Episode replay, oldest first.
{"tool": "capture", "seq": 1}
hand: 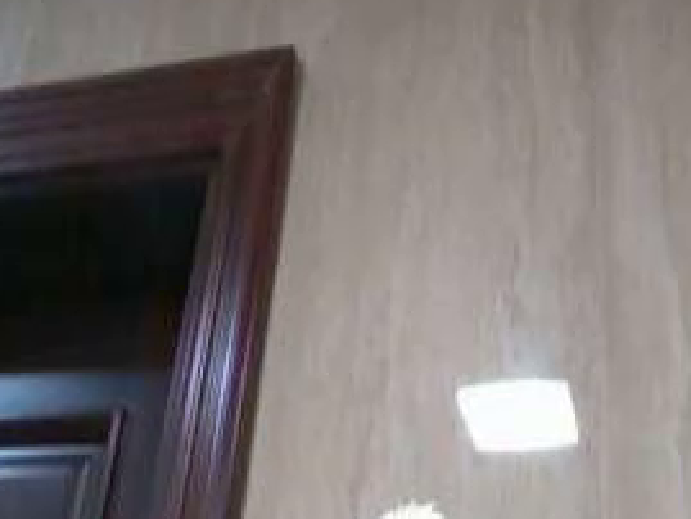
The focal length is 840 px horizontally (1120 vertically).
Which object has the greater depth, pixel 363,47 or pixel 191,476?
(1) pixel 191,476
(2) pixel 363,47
2

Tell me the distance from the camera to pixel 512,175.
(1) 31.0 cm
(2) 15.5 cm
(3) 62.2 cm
3

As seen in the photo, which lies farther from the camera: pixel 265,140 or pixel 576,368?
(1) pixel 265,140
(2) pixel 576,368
1

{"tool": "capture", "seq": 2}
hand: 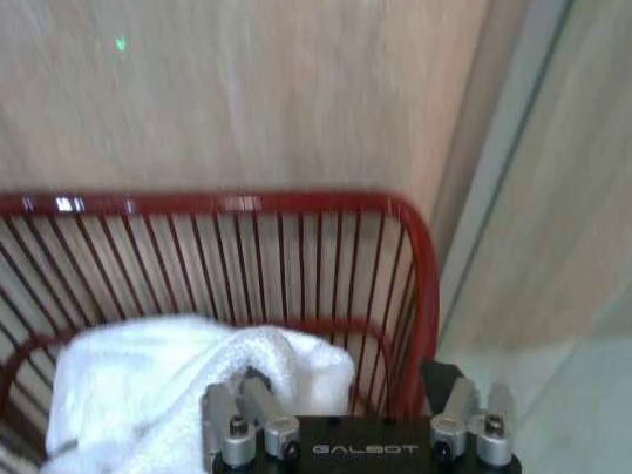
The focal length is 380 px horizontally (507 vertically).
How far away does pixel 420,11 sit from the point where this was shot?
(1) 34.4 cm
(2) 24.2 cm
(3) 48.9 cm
2

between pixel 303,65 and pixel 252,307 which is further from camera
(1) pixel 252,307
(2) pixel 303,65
1

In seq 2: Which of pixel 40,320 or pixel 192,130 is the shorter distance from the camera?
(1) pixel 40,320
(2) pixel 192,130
2

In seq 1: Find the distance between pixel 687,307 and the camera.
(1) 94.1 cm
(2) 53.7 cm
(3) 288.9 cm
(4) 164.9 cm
2

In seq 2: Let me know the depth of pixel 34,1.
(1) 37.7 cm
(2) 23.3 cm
2

